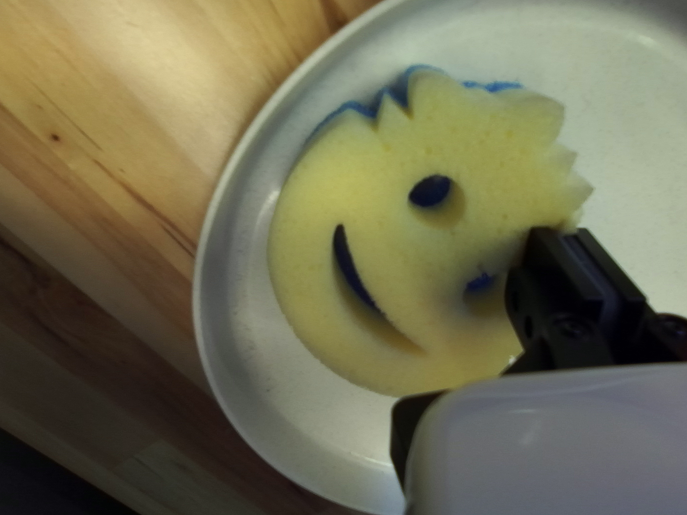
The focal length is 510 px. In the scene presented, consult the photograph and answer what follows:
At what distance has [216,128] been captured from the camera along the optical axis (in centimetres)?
17.5

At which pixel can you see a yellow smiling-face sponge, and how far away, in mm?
(488,144), 146 mm

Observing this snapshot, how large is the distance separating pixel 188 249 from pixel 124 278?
0.03 metres

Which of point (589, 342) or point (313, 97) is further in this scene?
point (313, 97)

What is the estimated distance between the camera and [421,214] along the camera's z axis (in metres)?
0.16

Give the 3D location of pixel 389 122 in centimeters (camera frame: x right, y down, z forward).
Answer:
(1.3, -3.9, 14.8)

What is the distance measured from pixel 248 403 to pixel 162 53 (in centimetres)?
13.6

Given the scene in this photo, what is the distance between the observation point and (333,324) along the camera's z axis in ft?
0.56

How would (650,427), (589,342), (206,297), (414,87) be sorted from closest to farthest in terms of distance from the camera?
(650,427) < (589,342) < (414,87) < (206,297)

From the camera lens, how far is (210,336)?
190 mm

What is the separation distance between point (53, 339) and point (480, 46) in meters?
0.20

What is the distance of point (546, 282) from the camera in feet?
0.45

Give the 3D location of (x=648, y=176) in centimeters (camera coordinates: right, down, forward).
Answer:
(11.7, -3.1, 19.5)

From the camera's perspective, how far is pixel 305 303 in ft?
0.55

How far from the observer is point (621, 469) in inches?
2.50

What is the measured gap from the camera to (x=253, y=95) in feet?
0.56

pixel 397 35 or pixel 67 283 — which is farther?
pixel 67 283

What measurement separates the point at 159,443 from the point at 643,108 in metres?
0.25
